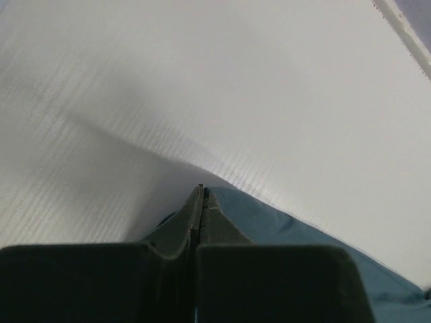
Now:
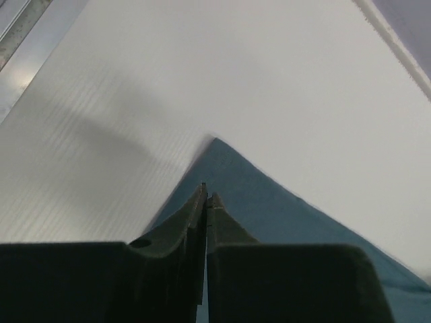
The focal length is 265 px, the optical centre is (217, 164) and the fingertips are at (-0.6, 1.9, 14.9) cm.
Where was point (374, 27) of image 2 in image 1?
[383, 15]
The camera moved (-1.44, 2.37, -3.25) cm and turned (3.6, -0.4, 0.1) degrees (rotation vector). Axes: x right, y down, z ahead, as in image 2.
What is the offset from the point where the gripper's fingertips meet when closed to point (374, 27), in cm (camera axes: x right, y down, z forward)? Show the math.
Same point in image 1: (383, 15)
Lens distortion: small
Without the rotation = (383, 15) rotated by (-3.6, 0.4, -0.1) degrees = (380, 35)
Shift in y = 35 − 27 = 8 px, too small to triangulate
Depth ≈ 26.5 cm
Right of the camera ≈ 15.9 cm
Down from the camera ≈ -13.9 cm
Offset = (right, down, depth) − fingertips = (15.9, -13.9, 26.5) − (-0.6, 1.9, 14.9) = (16.5, -15.8, 11.6) cm
Between the fingers? no
